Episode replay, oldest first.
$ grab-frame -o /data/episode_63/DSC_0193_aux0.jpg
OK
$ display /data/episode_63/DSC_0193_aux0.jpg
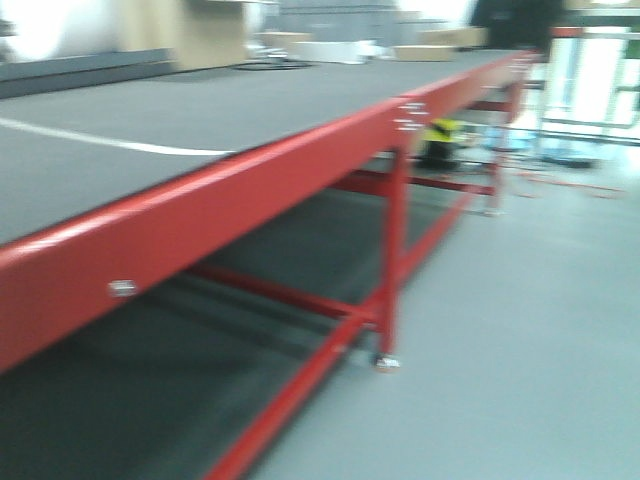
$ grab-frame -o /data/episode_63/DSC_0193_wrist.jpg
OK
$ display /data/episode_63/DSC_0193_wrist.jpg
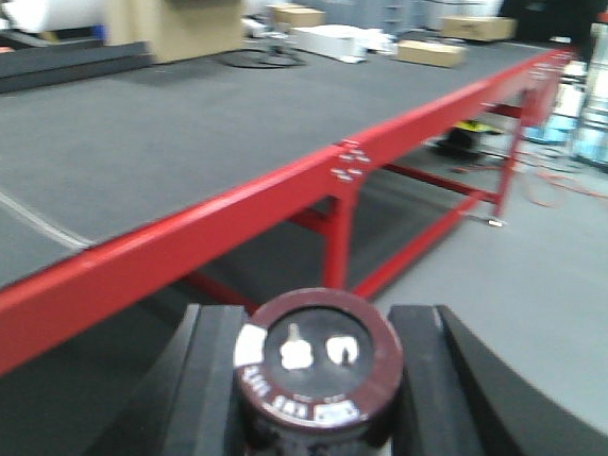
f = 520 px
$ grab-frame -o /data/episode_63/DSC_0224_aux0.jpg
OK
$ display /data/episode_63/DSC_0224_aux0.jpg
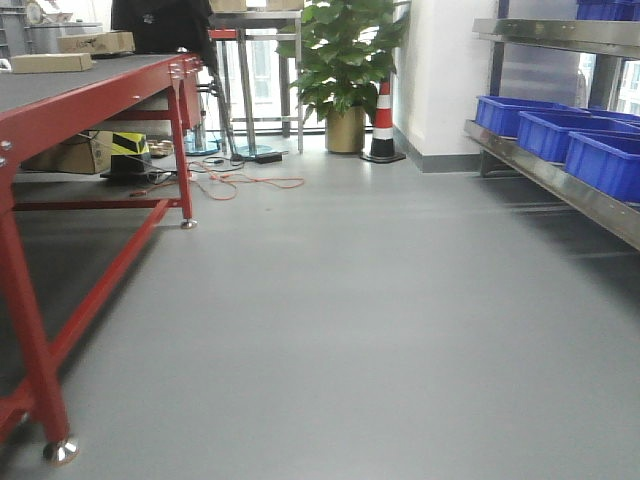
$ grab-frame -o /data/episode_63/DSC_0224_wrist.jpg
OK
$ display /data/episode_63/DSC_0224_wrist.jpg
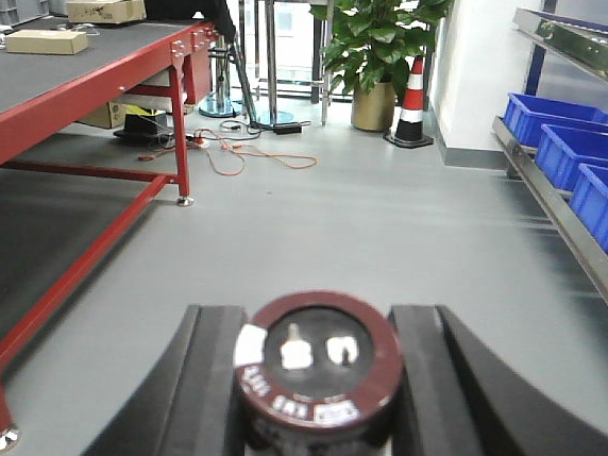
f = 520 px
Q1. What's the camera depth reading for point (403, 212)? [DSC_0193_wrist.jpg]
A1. From the lens, point (403, 212) is about 11.6 feet away.

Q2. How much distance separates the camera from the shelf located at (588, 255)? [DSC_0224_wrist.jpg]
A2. The depth at the shelf located at (588, 255) is 5.2 feet.

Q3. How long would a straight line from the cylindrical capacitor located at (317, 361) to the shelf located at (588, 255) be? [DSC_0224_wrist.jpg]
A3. The estimated distance from the shelf located at (588, 255) to the cylindrical capacitor located at (317, 361) is 5.6 feet.

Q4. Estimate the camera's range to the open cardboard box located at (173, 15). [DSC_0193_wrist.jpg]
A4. In camera coordinates, the open cardboard box located at (173, 15) has a depth of 4.6 feet.

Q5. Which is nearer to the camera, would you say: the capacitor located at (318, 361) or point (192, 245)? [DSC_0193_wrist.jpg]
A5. Of the capacitor located at (318, 361) and point (192, 245), the shallower in depth is the capacitor located at (318, 361).

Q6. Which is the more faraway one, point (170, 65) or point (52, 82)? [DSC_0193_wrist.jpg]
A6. Comparing point (170, 65) with point (52, 82), the object at greater depth is point (170, 65).

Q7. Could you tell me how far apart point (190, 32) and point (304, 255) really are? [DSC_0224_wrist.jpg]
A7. From point (190, 32) to point (304, 255) it is 3.5 feet.

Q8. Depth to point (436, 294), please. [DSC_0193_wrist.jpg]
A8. Point (436, 294) appears at a camera distance of 9.0 feet.

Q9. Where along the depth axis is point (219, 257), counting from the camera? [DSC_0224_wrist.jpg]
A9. Judging by eye, point (219, 257) is 6.7 feet from the camera.

